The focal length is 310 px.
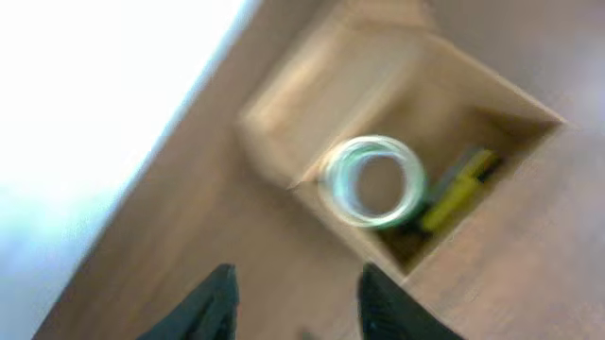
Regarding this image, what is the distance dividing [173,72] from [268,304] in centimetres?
36.1

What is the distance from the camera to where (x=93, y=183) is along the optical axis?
1.513 feet

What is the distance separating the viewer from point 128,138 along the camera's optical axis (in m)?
0.457

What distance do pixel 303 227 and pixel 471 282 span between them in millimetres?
213

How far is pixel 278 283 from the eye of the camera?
0.430 metres

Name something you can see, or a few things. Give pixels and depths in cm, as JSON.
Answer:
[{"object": "roll", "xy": [374, 181], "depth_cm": 39.9}, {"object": "container", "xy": [492, 99], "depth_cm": 32.2}]

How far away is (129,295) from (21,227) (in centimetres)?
19.2

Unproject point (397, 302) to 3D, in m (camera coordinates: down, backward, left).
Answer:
(0.029, -0.067, -0.021)

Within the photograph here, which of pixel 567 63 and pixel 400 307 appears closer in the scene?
pixel 400 307

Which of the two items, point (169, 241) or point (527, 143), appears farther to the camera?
point (169, 241)

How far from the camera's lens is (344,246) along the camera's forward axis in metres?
0.404

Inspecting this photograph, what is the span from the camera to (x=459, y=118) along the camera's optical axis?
370 mm

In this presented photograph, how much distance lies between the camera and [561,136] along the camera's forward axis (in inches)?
13.17

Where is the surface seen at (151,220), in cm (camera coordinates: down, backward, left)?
(8.4, -51.7, 25.7)

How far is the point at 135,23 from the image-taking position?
357 millimetres

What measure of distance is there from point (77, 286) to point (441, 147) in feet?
2.179

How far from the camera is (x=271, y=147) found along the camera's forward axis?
0.453 metres

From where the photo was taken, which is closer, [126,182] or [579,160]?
[579,160]
